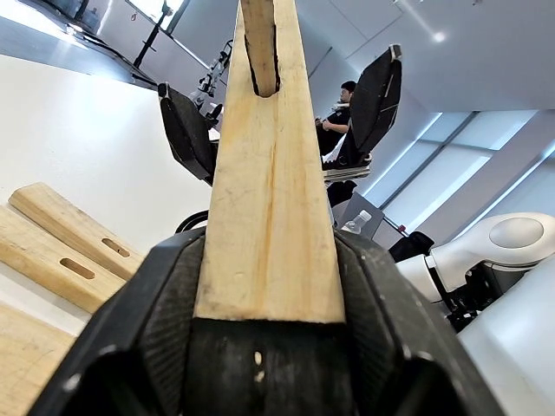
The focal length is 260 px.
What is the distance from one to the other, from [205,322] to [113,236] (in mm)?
274

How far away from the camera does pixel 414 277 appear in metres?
0.33

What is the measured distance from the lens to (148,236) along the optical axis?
0.37m

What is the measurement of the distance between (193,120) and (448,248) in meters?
0.33

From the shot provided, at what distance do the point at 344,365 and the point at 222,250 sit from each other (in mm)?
46

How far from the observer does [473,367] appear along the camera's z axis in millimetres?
48

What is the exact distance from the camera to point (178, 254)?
7.0cm

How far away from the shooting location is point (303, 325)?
0.07 m

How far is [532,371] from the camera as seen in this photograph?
0.16m

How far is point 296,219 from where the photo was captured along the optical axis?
0.09 metres

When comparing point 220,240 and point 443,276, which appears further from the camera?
point 443,276

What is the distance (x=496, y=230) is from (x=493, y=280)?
52 millimetres

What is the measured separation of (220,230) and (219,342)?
0.03 metres

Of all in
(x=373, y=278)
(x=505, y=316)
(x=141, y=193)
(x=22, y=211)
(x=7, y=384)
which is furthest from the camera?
(x=141, y=193)

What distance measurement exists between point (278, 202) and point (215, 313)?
40 millimetres

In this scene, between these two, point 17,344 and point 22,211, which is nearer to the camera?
point 17,344

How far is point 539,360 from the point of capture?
0.542ft

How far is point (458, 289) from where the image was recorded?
308 mm

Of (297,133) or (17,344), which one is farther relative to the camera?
(17,344)

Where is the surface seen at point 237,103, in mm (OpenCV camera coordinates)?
(-18, -53, 118)

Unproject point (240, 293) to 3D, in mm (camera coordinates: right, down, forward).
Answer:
(-10, 20, 73)

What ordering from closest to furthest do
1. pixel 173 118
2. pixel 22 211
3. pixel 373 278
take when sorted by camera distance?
pixel 373 278, pixel 173 118, pixel 22 211

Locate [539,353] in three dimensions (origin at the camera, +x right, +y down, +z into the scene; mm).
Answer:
(171, 85, 168)
